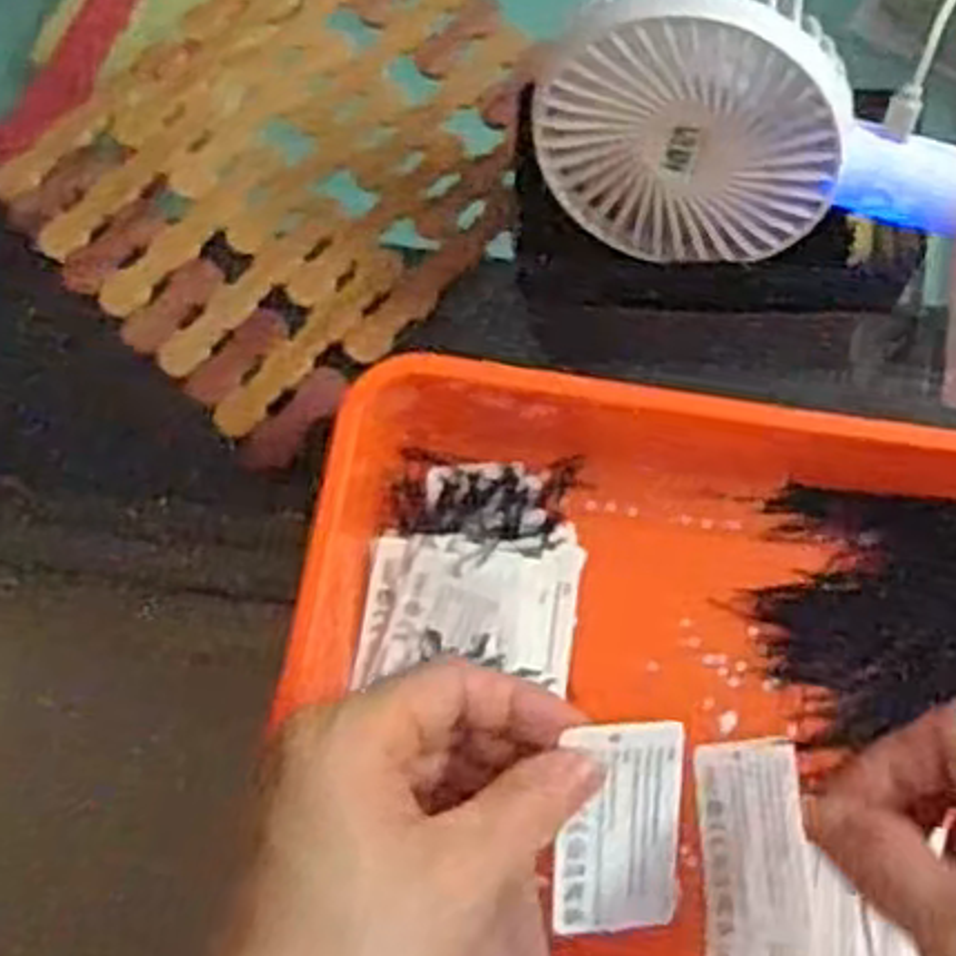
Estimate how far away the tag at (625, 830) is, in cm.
38.8
